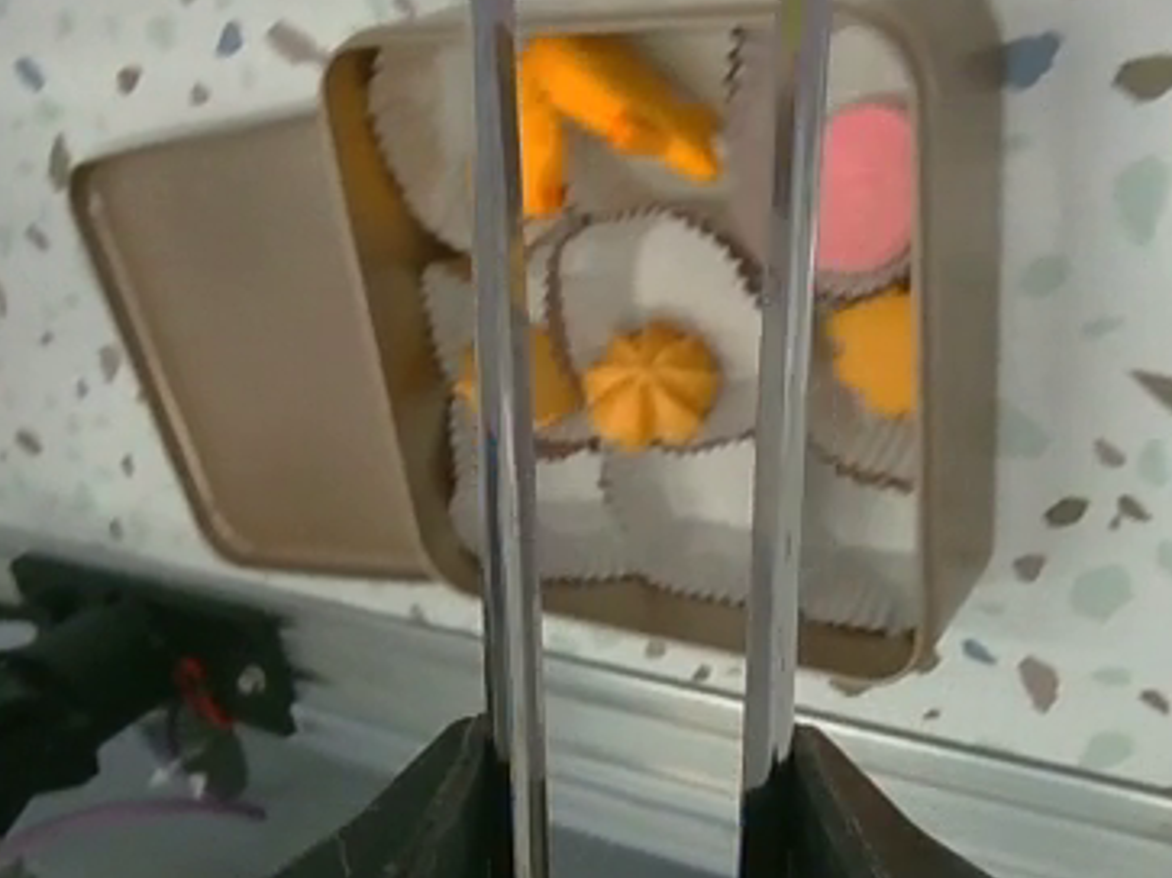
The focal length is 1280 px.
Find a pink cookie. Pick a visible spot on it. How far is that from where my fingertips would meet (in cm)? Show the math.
Where the fingertips would meet: at (640, 741), depth ~ 14.9 cm
Pink cookie: at (866, 146), depth ~ 32.8 cm
Forward = object depth - fingertip depth = 32.8 - 14.9 = 17.9 cm
Right of the fingertips ~ 5.7 cm
Down from the fingertips ~ -13.2 cm
Distance = sqrt(forward**2 + right**2 + down**2) = sqrt(17.9**2 + 5.7**2 + (-13.2)**2) = 23.0 cm
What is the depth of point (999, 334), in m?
0.357
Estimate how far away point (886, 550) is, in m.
0.397
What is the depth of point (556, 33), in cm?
33.4
